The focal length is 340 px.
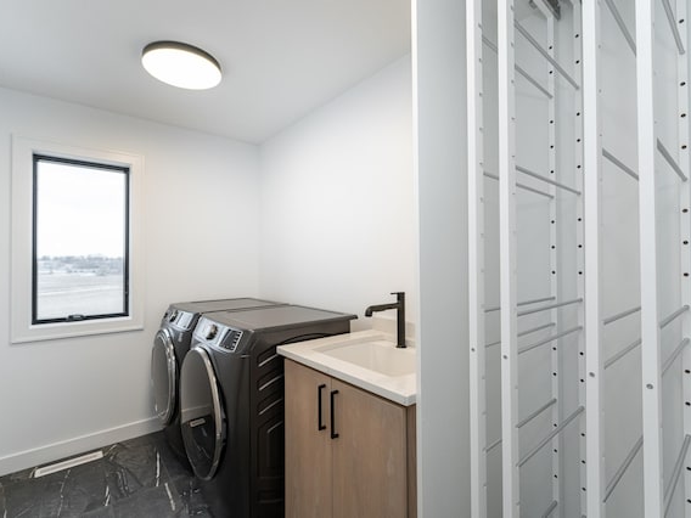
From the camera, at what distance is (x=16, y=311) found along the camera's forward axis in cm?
211

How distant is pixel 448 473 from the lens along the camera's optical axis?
3.38 feet

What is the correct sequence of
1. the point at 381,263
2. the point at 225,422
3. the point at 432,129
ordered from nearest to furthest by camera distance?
the point at 432,129 → the point at 225,422 → the point at 381,263

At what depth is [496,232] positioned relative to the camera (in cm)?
127

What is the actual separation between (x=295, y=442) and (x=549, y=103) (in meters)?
1.65

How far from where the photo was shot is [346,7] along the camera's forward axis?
1.45 m

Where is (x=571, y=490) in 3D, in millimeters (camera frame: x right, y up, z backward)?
(798, -820, -1221)

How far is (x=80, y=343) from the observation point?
233 centimetres

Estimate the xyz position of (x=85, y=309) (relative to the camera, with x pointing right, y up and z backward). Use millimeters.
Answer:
(-1850, -359, -2432)

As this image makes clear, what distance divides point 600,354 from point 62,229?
117 inches

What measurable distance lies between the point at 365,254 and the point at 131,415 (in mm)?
2106

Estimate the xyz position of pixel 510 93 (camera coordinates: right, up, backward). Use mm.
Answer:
(370, 373, -774)

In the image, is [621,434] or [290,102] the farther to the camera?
[290,102]

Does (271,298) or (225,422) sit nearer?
(225,422)

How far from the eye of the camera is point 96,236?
2.47 metres

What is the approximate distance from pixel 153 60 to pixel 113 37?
178 mm

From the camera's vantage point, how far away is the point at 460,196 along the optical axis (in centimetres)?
112

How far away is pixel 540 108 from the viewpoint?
4.27 ft

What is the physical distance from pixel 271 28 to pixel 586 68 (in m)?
1.40

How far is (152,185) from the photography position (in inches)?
102

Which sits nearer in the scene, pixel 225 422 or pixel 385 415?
pixel 385 415

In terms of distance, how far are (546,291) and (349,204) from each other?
1203mm

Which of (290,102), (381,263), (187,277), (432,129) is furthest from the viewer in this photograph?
(187,277)
